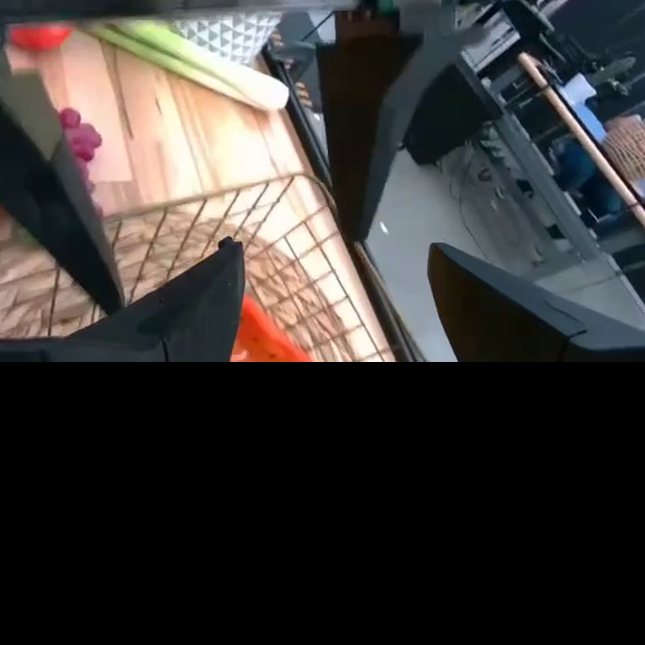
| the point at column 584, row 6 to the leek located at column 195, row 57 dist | 382 cm |
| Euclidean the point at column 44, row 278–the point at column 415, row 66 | 31 cm |
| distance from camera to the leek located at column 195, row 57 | 48 cm |
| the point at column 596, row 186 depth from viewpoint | 228 cm |
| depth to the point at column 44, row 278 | 28 cm |
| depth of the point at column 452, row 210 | 257 cm |
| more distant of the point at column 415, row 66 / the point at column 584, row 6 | the point at column 584, row 6 |
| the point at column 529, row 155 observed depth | 247 cm |
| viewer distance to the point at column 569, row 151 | 239 cm |
